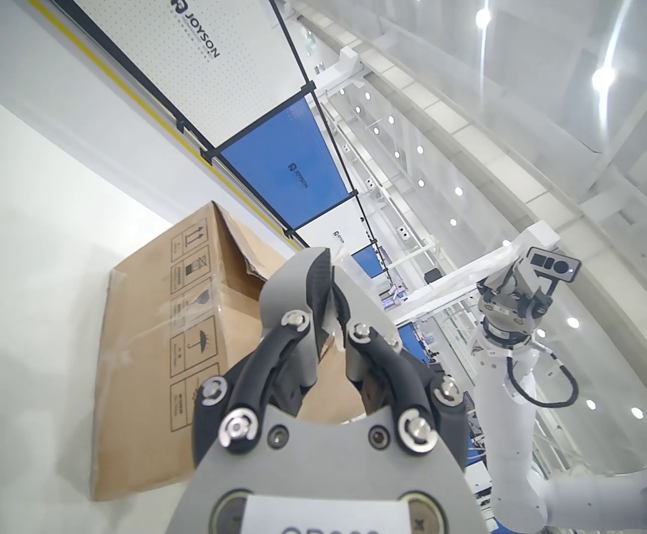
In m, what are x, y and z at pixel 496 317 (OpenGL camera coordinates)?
(0.232, -0.071, -0.331)

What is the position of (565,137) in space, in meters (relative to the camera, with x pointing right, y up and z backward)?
(4.067, 2.247, -3.822)

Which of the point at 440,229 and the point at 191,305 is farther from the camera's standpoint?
the point at 440,229

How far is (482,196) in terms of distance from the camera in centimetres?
556.7

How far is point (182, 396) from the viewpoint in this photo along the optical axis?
173 mm

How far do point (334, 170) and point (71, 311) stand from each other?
112.41 inches

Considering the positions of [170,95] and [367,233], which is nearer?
[170,95]

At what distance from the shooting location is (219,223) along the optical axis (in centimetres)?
24.7

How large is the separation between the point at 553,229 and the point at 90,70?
20.789 feet

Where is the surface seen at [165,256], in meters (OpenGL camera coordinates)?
(-0.173, 0.011, -0.247)

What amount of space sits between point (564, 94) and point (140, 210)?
584.9cm

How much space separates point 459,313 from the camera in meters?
6.407

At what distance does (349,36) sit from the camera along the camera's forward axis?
655.7cm

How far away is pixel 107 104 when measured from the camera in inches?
50.08

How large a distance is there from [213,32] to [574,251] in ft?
19.262

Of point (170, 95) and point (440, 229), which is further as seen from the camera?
point (440, 229)

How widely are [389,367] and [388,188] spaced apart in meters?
7.687

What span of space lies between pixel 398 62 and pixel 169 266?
26.762ft

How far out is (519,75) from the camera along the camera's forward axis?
3.949 metres

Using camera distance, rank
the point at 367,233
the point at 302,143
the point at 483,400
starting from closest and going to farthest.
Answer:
the point at 483,400
the point at 302,143
the point at 367,233

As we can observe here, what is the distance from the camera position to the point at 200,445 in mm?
60

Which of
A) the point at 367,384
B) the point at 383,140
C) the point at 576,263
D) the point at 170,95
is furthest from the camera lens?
the point at 383,140

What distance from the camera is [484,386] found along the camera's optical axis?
373 mm
